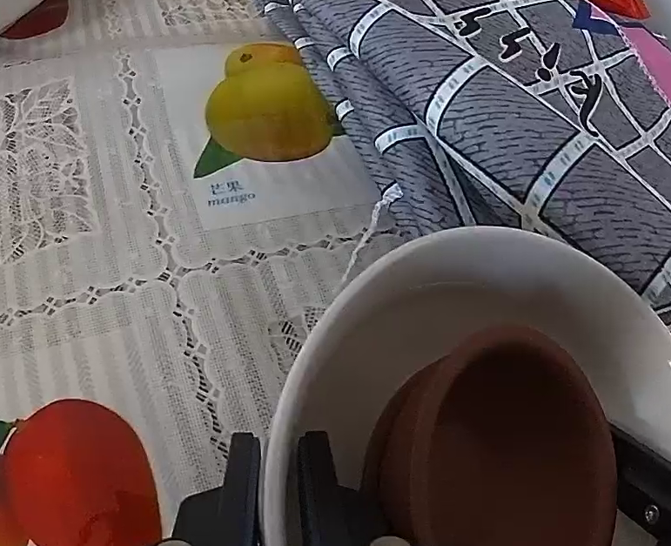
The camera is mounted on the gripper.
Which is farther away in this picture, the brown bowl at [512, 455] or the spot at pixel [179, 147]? the spot at pixel [179, 147]
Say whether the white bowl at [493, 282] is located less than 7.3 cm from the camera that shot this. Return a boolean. false
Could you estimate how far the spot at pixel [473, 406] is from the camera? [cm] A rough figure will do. 12 cm
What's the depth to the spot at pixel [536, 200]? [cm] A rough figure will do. 14 cm
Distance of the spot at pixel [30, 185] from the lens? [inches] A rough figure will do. 7 in
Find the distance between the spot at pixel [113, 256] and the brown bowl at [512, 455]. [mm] 133 mm
